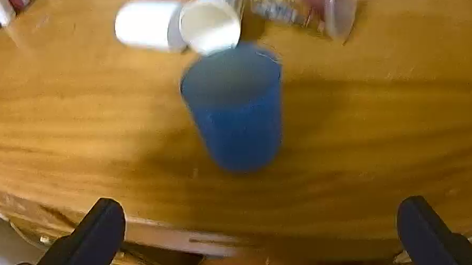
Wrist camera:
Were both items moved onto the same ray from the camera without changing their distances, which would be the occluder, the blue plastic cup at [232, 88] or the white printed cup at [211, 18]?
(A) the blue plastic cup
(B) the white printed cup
(A) the blue plastic cup
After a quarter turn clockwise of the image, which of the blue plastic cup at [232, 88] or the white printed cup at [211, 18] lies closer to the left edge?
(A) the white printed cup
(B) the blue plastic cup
(B) the blue plastic cup
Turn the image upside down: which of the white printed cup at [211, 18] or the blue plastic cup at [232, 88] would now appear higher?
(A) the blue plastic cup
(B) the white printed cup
(A) the blue plastic cup
